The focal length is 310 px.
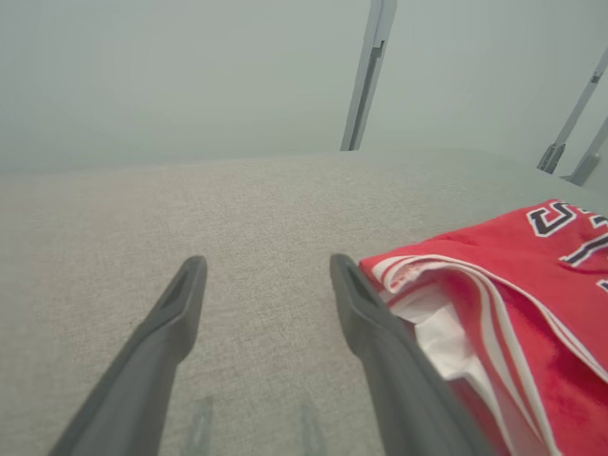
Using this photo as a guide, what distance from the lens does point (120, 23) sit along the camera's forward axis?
0.498 meters

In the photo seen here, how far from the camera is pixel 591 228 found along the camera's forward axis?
0.244 m

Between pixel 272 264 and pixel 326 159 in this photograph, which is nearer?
pixel 272 264

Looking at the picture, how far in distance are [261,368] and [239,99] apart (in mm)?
626

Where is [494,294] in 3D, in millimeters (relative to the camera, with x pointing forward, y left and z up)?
(172, -102, -36)

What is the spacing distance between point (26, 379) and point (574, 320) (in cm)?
30.1

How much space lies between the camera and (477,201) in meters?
0.374

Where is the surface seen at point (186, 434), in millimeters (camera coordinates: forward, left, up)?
(125, 51, -90)

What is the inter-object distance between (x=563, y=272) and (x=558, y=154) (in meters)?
1.400

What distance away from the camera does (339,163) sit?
41.9 cm

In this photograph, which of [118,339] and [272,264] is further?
[272,264]

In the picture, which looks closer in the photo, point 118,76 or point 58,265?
point 58,265

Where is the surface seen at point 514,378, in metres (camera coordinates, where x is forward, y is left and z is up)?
(0.150, -0.100, -0.072)

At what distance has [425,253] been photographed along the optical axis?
0.650 ft

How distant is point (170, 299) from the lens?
80mm

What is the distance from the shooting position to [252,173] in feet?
1.165

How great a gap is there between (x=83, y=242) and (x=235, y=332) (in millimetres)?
141

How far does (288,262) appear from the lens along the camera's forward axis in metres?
0.225

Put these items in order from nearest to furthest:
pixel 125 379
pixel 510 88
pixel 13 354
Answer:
pixel 125 379
pixel 13 354
pixel 510 88

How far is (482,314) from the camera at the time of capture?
171 millimetres

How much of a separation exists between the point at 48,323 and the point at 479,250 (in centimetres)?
27.1

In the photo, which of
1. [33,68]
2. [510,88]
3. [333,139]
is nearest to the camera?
[33,68]

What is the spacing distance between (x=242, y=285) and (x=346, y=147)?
72.4 centimetres
